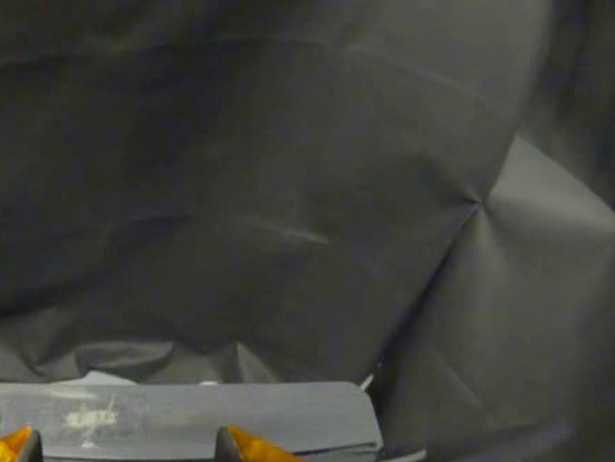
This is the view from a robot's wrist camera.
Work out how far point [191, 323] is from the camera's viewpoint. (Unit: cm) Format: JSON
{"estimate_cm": 85.6}

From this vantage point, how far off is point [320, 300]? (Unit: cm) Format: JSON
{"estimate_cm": 79.3}

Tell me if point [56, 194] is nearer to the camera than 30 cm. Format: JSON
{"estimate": false}

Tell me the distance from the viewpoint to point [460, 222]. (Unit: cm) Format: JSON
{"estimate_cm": 61.6}

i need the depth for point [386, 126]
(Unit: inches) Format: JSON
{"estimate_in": 23.0}

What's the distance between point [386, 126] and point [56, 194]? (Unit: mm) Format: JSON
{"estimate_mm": 458}

